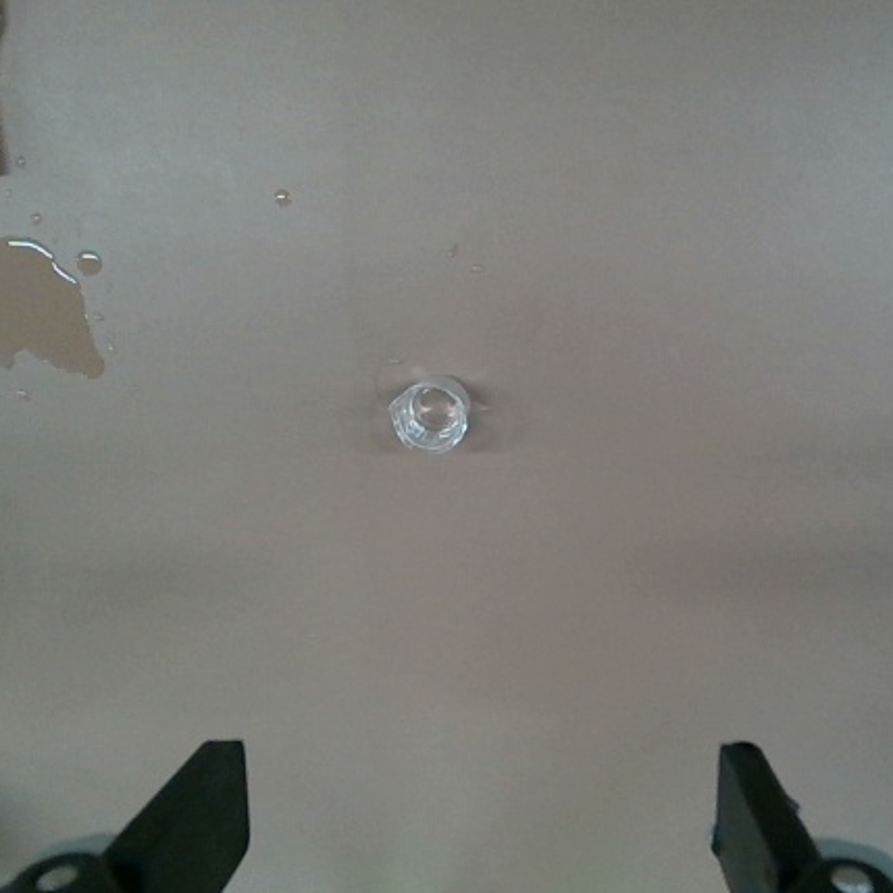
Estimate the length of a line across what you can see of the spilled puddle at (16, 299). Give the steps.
Real span ≈ 9.3 cm
Edge pixels: (8, 367), (24, 239)
Span in pixels = √((24 − 8)² + (367 − 239)²) = 129 px
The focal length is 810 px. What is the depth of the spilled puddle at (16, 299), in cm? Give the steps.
Depth = focal length × real span ÷ span in pixels = 810 × 9.3 ÷ 129 = 58.4 cm
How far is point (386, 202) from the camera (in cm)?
55.8
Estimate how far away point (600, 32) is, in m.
0.53
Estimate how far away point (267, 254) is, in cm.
56.6
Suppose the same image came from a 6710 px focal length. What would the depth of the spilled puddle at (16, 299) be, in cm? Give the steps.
Depth = focal length × real span ÷ span in pixels = 6710 × 9.3 ÷ 129 = 483.7 cm
